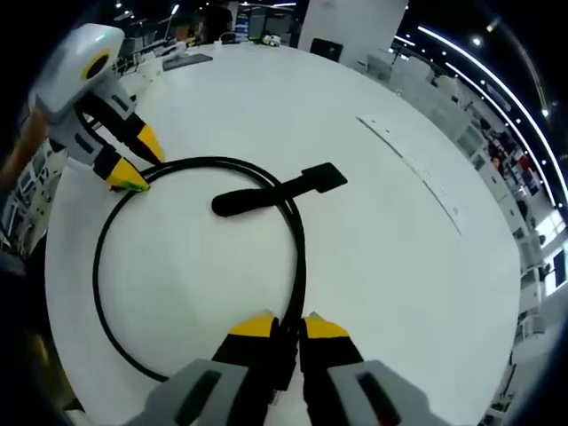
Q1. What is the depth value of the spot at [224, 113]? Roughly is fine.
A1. 0.23 metres

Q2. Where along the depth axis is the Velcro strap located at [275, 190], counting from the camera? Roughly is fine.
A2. 0.17 metres

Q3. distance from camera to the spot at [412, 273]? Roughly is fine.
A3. 0.16 metres

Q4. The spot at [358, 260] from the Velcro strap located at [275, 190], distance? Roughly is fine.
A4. 0.10 metres

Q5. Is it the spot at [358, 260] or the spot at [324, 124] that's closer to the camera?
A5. The spot at [358, 260]

